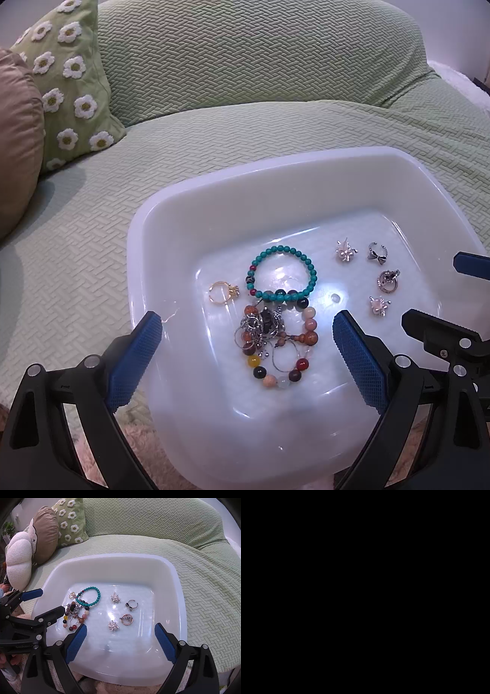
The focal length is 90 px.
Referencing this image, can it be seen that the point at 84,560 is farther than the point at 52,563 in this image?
No

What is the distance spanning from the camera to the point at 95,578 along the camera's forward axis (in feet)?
0.706

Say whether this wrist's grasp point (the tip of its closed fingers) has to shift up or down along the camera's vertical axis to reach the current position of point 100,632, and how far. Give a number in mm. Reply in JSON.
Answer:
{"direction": "down", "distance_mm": 28}

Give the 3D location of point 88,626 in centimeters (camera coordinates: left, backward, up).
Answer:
(6.1, -16.9, -5.7)

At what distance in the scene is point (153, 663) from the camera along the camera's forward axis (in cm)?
11.9

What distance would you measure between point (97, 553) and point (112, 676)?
35.2 cm

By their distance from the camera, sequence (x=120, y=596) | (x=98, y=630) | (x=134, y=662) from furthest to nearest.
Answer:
(x=120, y=596) → (x=98, y=630) → (x=134, y=662)

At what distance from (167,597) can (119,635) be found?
0.341 ft

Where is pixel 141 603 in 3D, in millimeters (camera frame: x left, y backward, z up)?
(-44, -182, -11)

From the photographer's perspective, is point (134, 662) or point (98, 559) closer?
point (134, 662)

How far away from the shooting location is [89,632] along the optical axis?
0.162 metres

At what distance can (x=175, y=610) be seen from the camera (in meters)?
0.108

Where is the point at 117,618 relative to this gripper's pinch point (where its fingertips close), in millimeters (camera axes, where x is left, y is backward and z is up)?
(5, -42, -3)

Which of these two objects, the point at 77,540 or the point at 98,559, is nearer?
the point at 98,559

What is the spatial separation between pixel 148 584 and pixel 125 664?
165 millimetres

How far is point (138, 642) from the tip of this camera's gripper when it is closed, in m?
0.053

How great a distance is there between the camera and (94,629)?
164 millimetres

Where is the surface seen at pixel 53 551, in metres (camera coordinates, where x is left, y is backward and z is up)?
(0.349, -0.355, 0.243)

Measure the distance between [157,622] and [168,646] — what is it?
84 mm

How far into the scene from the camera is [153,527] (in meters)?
0.326

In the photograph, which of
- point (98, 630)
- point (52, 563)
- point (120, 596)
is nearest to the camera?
point (98, 630)

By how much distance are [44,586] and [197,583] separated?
1.295 feet

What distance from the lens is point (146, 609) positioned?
17.4 cm

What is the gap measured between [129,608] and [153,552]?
0.212 m

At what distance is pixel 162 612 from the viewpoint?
0.475ft

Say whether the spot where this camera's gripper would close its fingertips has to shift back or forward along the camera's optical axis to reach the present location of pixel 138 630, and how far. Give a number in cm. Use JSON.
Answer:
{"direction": "forward", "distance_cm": 2.6}

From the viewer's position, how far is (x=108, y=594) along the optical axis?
203mm
